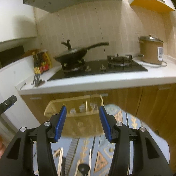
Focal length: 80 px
how far is it the spot at pixel <113, 74> to the spot at pixel <77, 109>
Answer in cm. Answer in JSON.
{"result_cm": 30.4}

distance camera the basket seen at <74, 108>
Answer in cm. Answer in JSON.
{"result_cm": 29.6}

I'd like the distance from the camera to the spot at pixel <77, 109>. Answer in cm. Answer in JSON.
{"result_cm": 30.0}

